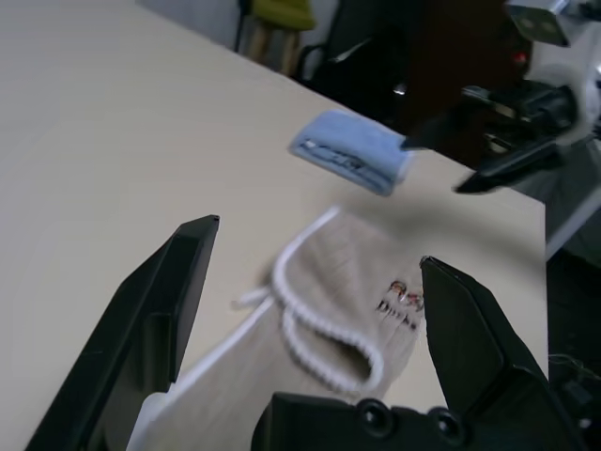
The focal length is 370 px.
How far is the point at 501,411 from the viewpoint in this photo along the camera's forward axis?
0.083 m

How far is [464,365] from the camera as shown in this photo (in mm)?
94

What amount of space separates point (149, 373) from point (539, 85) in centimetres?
33.6

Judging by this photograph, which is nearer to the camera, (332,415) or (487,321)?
(332,415)

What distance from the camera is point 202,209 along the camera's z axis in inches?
13.20

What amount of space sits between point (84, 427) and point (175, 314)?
0.086ft

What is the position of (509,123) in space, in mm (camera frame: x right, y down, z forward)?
(170, -85, 300)

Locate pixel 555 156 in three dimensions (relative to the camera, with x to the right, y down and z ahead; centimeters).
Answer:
(19.3, -5.4, 28.0)

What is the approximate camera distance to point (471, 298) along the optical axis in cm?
9.7

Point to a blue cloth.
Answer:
(352, 149)

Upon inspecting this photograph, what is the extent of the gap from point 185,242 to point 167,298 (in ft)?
0.071

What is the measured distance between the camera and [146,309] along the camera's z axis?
7.7cm

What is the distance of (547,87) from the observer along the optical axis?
28.7 centimetres

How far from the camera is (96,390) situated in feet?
0.197

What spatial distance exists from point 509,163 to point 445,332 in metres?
0.215

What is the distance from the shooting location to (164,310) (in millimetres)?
78

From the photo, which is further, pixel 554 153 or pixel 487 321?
pixel 554 153
